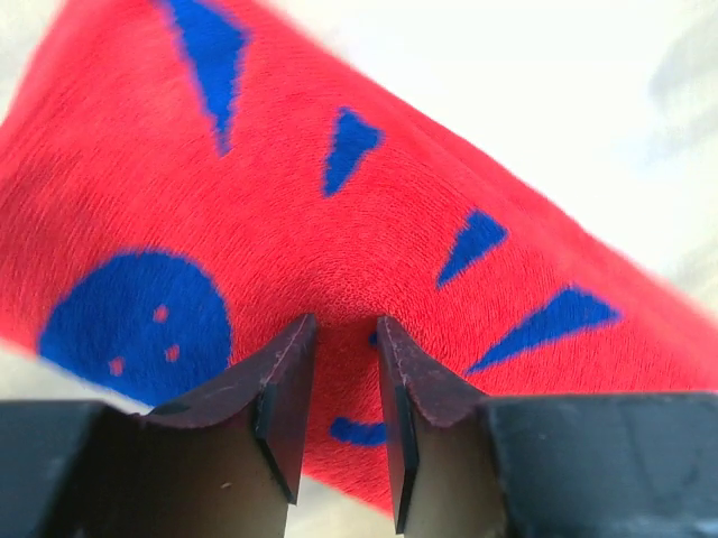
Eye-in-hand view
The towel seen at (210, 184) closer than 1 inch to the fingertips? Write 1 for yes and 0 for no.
0
